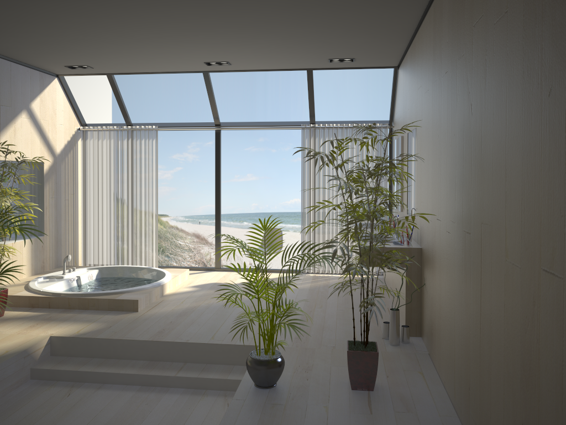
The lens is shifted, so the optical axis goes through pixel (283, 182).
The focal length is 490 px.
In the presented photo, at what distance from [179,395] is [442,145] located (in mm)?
2664

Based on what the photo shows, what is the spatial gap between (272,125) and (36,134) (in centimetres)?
308

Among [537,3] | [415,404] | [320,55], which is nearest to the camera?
[537,3]

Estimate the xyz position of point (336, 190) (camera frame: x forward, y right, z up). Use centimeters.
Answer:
(681, 74, -10)

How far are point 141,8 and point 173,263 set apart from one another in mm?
13745

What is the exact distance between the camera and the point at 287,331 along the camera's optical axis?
437 centimetres

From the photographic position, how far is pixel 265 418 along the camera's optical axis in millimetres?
2822

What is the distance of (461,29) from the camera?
2829 mm

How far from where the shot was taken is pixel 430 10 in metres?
3.83

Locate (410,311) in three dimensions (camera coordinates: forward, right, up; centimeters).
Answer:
(424, 111, -111)

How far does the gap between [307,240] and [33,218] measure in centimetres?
360

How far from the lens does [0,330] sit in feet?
14.4

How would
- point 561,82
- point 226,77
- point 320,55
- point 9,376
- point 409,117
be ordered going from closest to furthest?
point 561,82 → point 9,376 → point 409,117 → point 320,55 → point 226,77

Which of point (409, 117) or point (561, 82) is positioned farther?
point (409, 117)

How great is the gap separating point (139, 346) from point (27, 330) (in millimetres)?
1115

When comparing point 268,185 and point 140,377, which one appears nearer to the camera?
point 140,377

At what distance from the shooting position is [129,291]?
17.3 ft

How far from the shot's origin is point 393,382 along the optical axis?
3.31 metres

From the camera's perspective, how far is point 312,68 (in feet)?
20.4

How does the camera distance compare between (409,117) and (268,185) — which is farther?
(268,185)

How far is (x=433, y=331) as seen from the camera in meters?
3.65

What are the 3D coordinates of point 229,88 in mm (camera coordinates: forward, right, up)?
(17203, -1895, 3331)

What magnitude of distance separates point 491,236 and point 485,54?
86cm
